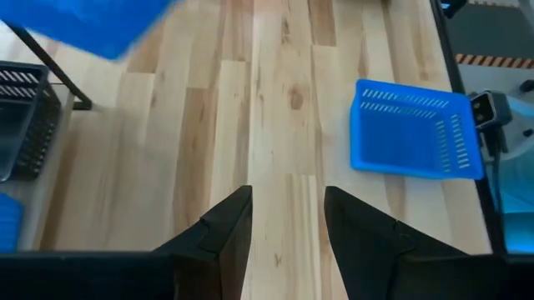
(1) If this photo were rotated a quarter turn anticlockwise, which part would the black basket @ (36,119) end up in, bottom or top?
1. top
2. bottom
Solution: 2. bottom
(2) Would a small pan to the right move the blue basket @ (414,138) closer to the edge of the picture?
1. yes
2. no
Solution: 2. no
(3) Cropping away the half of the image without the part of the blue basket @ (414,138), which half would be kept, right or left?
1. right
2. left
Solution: 1. right
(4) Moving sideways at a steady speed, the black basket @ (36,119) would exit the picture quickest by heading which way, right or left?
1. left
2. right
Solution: 1. left
